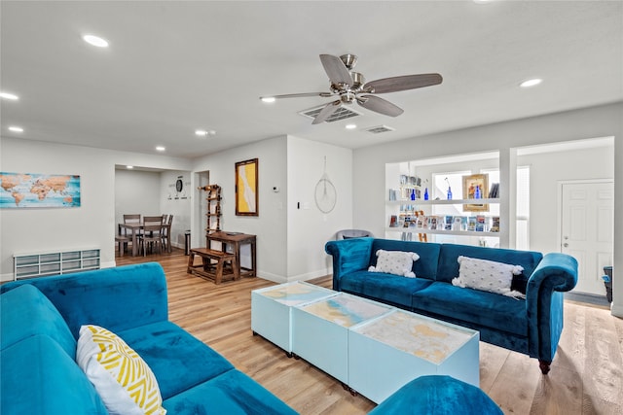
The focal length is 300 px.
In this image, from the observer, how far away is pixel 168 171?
29.1ft

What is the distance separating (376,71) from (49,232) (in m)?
6.12

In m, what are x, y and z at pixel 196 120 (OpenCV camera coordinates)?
(-1.53, -1.16, 3.94)

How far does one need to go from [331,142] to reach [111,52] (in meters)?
3.55

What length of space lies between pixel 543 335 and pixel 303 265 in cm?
330

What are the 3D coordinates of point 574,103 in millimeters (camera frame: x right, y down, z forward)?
(2913, -1152, 3281)

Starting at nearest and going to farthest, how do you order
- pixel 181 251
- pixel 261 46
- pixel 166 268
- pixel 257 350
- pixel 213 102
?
pixel 261 46, pixel 257 350, pixel 213 102, pixel 166 268, pixel 181 251

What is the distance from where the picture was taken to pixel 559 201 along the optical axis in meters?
5.03

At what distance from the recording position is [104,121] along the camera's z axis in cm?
403

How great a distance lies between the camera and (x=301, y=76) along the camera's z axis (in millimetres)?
2576

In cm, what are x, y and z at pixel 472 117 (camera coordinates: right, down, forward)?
(206, -116, 379)

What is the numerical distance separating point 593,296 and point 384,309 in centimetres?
399

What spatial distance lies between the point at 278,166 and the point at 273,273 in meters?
1.77

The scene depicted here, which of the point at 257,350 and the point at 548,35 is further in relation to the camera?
the point at 257,350

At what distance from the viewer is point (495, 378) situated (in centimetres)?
217

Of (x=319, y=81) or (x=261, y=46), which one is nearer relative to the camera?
(x=261, y=46)

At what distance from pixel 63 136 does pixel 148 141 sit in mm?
1225

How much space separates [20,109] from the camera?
3475 millimetres

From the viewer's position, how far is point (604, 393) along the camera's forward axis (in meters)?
1.99

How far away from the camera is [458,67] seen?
246 cm

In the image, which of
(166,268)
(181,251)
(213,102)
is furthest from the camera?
(181,251)

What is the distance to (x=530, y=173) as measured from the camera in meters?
5.31

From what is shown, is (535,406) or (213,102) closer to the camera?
(535,406)
